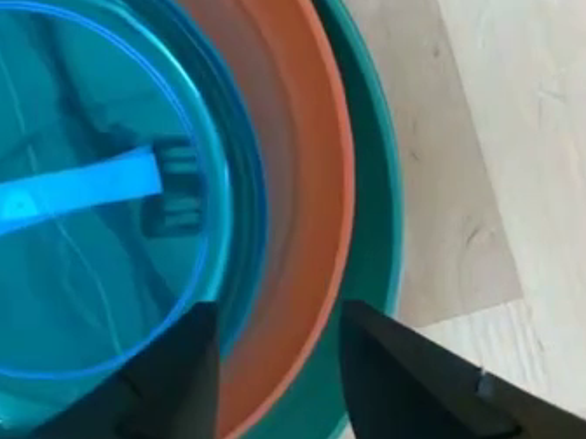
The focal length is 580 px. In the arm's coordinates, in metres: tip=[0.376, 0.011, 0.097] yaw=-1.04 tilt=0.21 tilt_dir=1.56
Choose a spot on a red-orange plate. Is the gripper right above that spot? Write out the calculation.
Red-orange plate: pixel (299, 155)
Spot straight below the gripper: (292, 247)
Gap right in the image ~ 0.001 m
Gap up in the image ~ 0.026 m
Image right, in the arm's axes = (cos(yaw), sin(yaw)) = (cos(-1.04), sin(-1.04)) = (0.506, -0.862)
Image up, in the arm's axes = (-sin(yaw), cos(yaw)) = (0.862, 0.506)
Move = gap right * image right + gap up * image up = 0.001 * (0.506, -0.862) + 0.026 * (0.862, 0.506) = (0.023, 0.012) m
Goal = tip + move = (0.376, 0.011) + (0.023, 0.012) = (0.399, 0.023) m
Distance to move = sqrt(0.023**2 + 0.012**2) = 0.026 m
Lined up (within 0.02 m)? 0.026 >= 0.02, so no
